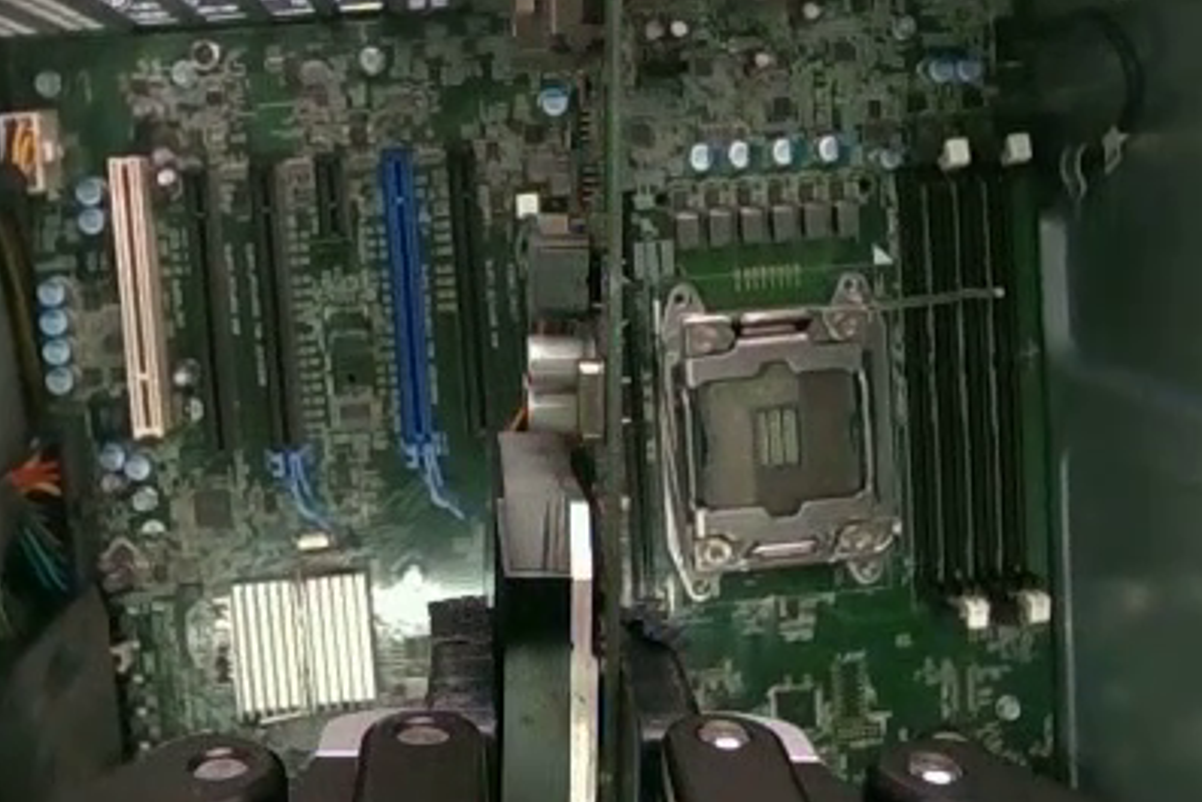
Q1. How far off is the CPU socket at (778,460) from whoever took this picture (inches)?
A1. 15.2in

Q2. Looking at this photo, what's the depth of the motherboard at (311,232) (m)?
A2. 0.375m

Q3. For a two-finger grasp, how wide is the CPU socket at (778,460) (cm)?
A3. 7.5cm

